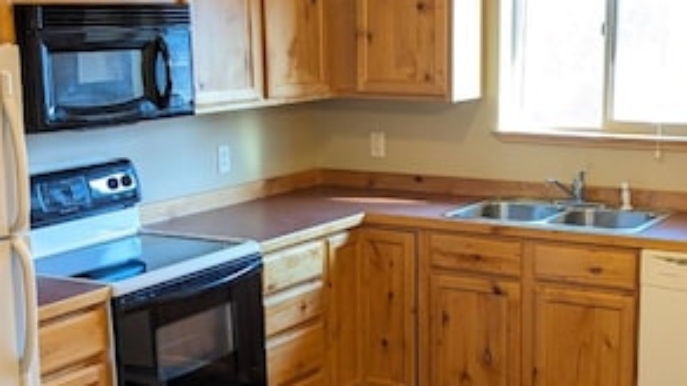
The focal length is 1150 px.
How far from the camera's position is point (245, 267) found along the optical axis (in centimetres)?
394

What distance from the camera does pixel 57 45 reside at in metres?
3.58

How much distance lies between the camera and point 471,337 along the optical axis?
4.48 metres

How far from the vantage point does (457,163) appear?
5.11 metres

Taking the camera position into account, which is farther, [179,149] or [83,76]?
[179,149]

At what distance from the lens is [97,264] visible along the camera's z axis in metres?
3.75

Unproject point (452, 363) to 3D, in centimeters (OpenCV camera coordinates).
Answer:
(44, 68, 454)

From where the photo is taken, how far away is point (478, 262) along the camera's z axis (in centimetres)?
441

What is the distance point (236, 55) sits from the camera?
4.44 metres

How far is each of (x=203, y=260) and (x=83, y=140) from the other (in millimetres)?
759

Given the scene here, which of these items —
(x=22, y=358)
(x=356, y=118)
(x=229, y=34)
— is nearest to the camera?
(x=22, y=358)

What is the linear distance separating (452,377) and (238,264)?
44.5 inches

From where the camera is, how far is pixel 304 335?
4419mm

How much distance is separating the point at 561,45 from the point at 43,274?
2.41m

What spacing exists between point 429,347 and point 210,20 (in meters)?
1.53

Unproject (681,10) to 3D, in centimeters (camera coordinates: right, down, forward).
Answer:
(135, -73, 456)

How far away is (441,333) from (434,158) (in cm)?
94

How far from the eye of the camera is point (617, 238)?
4067 mm

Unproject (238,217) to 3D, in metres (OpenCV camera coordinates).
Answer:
(-0.42, 0.10, 4.62)

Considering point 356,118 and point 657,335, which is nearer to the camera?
point 657,335

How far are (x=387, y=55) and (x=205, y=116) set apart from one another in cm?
80

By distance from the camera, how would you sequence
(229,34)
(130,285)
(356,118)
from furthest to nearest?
(356,118) > (229,34) > (130,285)
